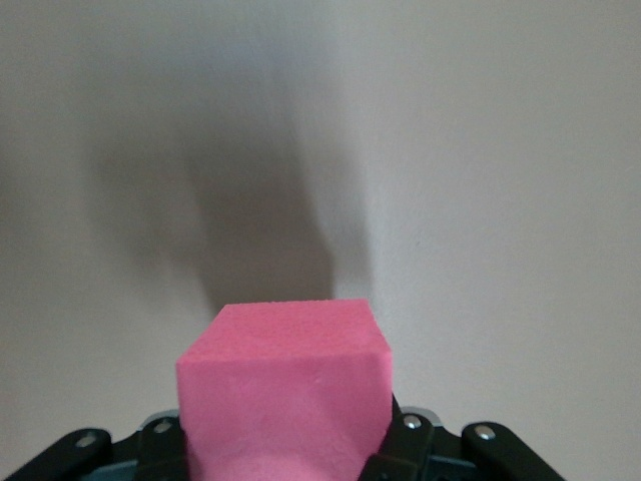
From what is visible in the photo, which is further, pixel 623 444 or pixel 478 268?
pixel 623 444

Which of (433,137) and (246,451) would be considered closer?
(246,451)

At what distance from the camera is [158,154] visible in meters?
0.203

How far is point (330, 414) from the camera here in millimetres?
108

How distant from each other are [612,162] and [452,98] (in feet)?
0.347

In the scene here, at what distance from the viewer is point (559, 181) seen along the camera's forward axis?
225 millimetres

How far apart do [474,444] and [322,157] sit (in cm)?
15.3

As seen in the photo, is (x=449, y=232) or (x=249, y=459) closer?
(x=249, y=459)

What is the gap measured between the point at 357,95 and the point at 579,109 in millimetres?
130

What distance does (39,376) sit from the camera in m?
0.212

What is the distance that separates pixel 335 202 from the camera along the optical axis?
0.215m

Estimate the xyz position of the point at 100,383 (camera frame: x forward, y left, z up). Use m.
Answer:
(0.216, 0.125, -0.079)

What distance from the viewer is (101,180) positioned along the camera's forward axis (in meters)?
0.202

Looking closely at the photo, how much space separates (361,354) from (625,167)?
22.1 cm

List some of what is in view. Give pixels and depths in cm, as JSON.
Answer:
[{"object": "red cube", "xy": [285, 402], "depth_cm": 10.7}]

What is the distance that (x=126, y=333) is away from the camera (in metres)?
0.213

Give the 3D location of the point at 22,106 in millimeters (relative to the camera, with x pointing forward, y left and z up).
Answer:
(194, 152, 68)

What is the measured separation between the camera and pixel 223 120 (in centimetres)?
20.4
